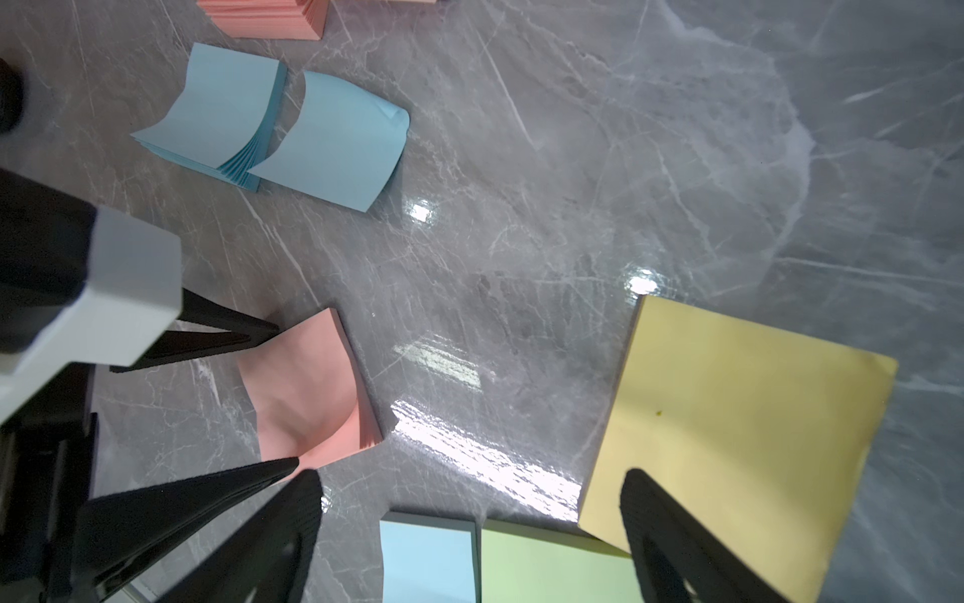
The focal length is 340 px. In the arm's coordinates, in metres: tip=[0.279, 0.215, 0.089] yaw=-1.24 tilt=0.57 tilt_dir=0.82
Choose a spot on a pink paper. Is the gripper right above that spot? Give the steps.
Pink paper: pixel (299, 371)
Going straight down, the gripper lands at: (518, 407)
Error right in the picture ≈ -0.135 m
Error up in the picture ≈ 0.009 m
Picture right, in the arm's axes = (cos(yaw), sin(yaw)) = (cos(-1.24), sin(-1.24)) = (0.325, -0.946)
Picture up, in the arm's axes = (-sin(yaw), cos(yaw)) = (0.946, 0.325)
Move = error right · picture right + error up · picture up = -0.135 · (0.325, -0.946) + 0.009 · (0.946, 0.325) = (-0.035, 0.131) m
New position = tip + move = (0.279, 0.215) + (-0.035, 0.131) = (0.244, 0.346) m
Length of the move = √((-0.035)² + 0.131²) = 0.136 m
Lined up (within 0.02 m)? 0.136 ≥ 0.02, so no
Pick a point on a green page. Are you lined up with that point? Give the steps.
Green page: pixel (540, 566)
Going straight down, the gripper lands at: (518, 407)
Error right in the picture ≈ 0.011 m
Error up in the picture ≈ -0.065 m
Picture right, in the arm's axes = (cos(yaw), sin(yaw)) = (cos(-1.24), sin(-1.24)) = (0.325, -0.946)
Picture up, in the arm's axes = (-sin(yaw), cos(yaw)) = (0.946, 0.325)
Move = error right · picture right + error up · picture up = 0.011 · (0.325, -0.946) + (-0.065) · (0.946, 0.325) = (-0.058, -0.032) m
New position = tip + move = (0.279, 0.215) + (-0.058, -0.032) = (0.221, 0.183) m
Length of the move = √((-0.058)² + (-0.032)²) = 0.066 m
Lined up (within 0.02 m)? 0.066 ≥ 0.02, so no
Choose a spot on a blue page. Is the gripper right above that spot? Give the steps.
Blue page: pixel (336, 156)
Going straight down, the gripper lands at: (518, 407)
Error right in the picture ≈ -0.103 m
Error up in the picture ≈ 0.127 m
Picture right, in the arm's axes = (cos(yaw), sin(yaw)) = (cos(-1.24), sin(-1.24)) = (0.325, -0.946)
Picture up, in the arm's axes = (-sin(yaw), cos(yaw)) = (0.946, 0.325)
Move = error right · picture right + error up · picture up = -0.103 · (0.325, -0.946) + 0.127 · (0.946, 0.325) = (0.087, 0.139) m
New position = tip + move = (0.279, 0.215) + (0.087, 0.139) = (0.366, 0.354) m
Length of the move = √(0.087² + 0.139²) = 0.164 m
Lined up (within 0.02 m)? 0.164 ≥ 0.02, so no
